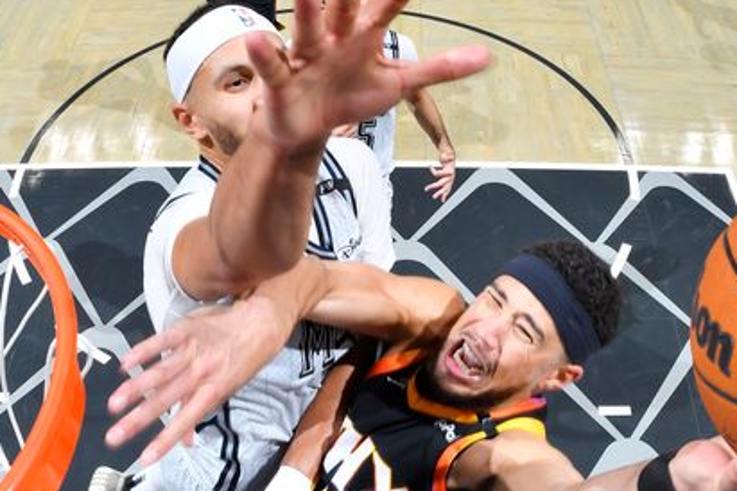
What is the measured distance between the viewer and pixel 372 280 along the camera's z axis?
95.9 inches

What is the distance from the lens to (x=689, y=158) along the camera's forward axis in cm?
613

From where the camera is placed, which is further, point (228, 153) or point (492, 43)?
point (492, 43)

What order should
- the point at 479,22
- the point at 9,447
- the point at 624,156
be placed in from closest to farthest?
1. the point at 9,447
2. the point at 624,156
3. the point at 479,22

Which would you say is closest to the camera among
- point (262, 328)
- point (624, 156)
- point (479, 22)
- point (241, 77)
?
point (262, 328)

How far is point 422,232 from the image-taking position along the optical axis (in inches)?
216

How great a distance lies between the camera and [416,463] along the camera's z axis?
256cm

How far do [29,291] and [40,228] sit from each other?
1.48 ft

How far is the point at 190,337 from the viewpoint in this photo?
1975 millimetres

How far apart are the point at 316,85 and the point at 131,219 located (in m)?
4.21

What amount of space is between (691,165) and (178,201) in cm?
432

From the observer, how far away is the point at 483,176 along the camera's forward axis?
5907 mm

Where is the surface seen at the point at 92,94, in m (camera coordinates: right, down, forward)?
(-1.73, -0.95, 6.67)

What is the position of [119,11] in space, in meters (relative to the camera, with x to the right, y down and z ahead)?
(-1.78, -1.67, 7.62)

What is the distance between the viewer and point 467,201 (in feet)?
18.7

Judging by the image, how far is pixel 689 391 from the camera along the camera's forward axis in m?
4.73

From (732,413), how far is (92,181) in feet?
14.8

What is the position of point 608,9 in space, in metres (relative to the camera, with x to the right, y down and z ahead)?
(1.68, -1.65, 7.59)

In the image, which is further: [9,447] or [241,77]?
[9,447]

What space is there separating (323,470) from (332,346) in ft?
1.01

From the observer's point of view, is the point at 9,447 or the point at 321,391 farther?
the point at 9,447

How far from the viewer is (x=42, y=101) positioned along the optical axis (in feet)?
21.7

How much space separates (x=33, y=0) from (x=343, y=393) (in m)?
6.11
